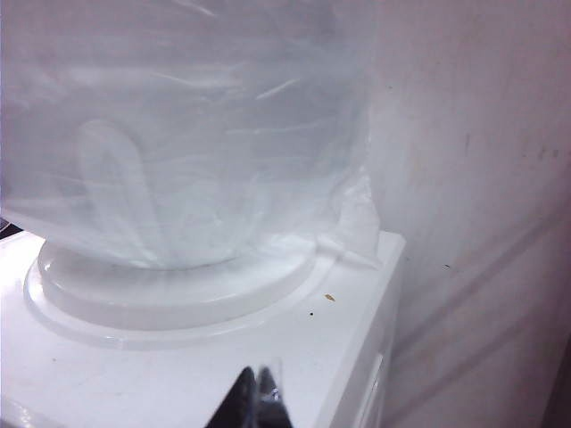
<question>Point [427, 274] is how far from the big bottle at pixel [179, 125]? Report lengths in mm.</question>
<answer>It's about 310 millimeters.</answer>
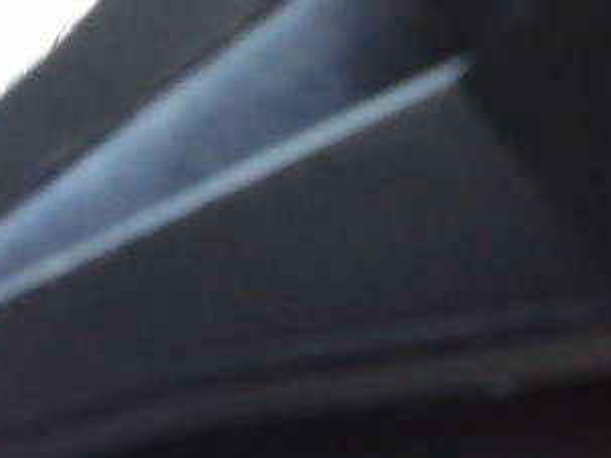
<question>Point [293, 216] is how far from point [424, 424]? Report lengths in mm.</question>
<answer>It's about 23 millimeters.</answer>
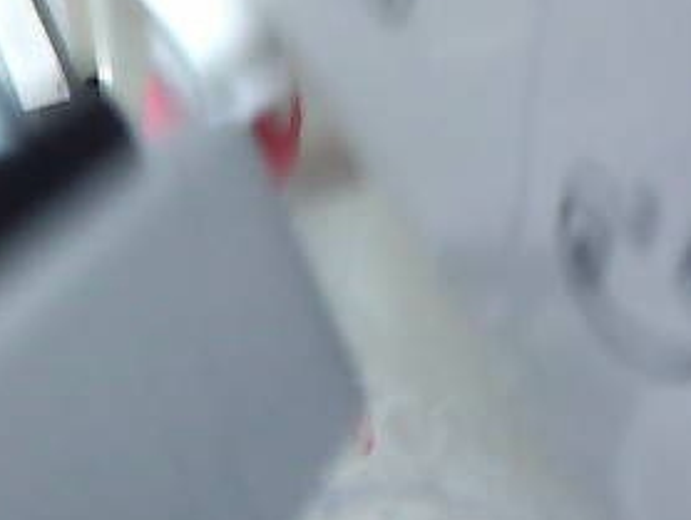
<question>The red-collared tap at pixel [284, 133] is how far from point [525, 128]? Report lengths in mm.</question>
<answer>It's about 81 millimeters.</answer>
